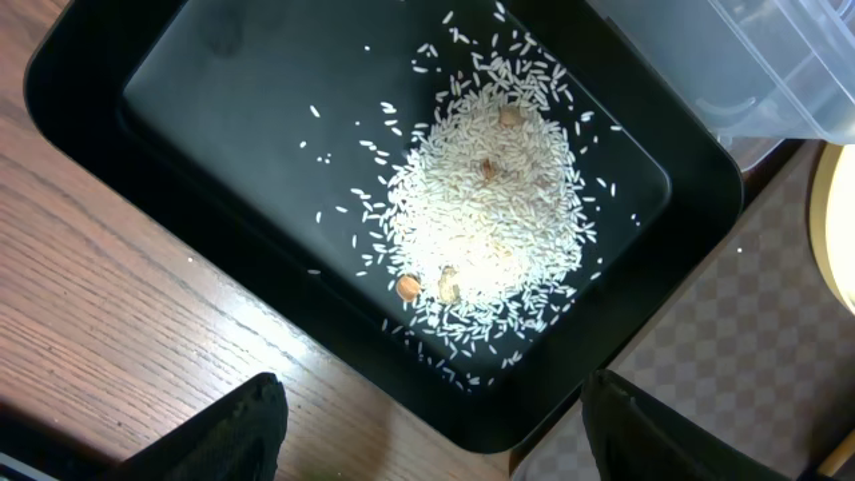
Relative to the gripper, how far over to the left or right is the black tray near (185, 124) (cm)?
12.2 cm left
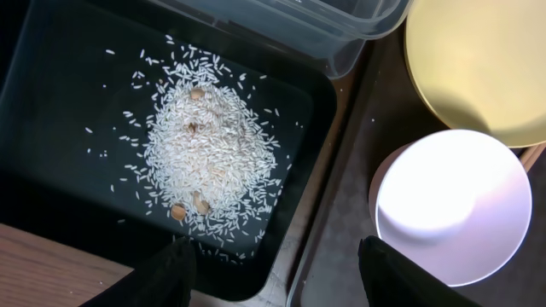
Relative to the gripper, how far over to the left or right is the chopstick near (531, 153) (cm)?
23.4 cm right
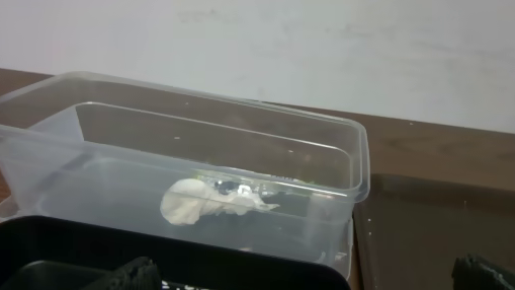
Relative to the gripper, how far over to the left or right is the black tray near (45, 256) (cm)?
21.3 cm left
